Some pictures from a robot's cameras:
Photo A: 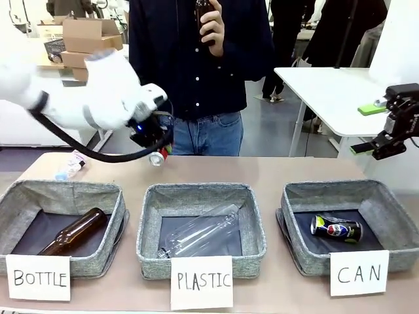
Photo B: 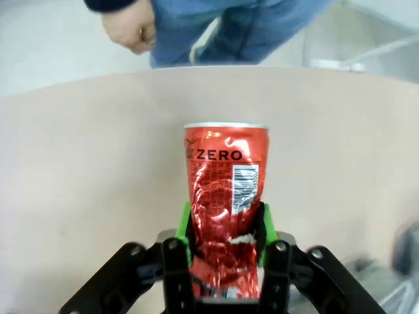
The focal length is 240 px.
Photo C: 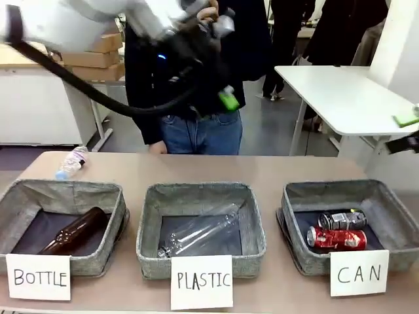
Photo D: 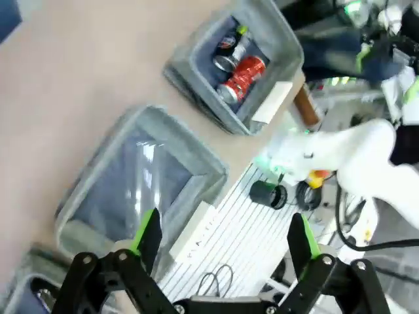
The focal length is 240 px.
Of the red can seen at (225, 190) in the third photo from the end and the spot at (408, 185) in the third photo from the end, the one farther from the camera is the spot at (408, 185) in the third photo from the end.
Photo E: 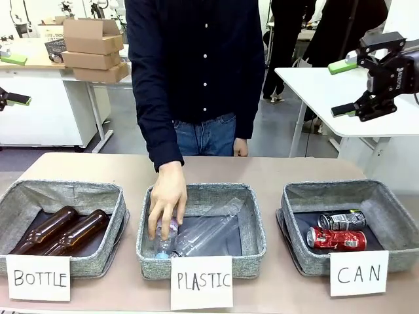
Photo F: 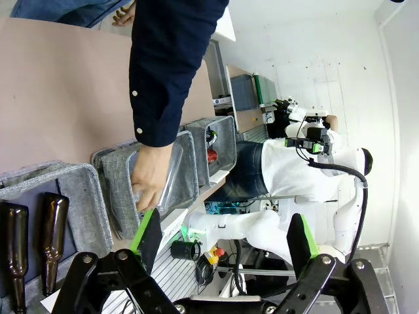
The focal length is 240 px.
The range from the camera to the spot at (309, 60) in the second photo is 116 cm.
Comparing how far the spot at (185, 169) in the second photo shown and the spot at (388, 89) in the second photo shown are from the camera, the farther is the spot at (388, 89) in the second photo shown.
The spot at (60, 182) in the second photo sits 23 cm from the camera.
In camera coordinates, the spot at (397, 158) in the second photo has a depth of 31 cm.
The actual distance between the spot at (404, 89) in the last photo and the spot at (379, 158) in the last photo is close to 112 cm.
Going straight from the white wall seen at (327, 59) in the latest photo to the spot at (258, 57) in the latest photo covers 106 cm.
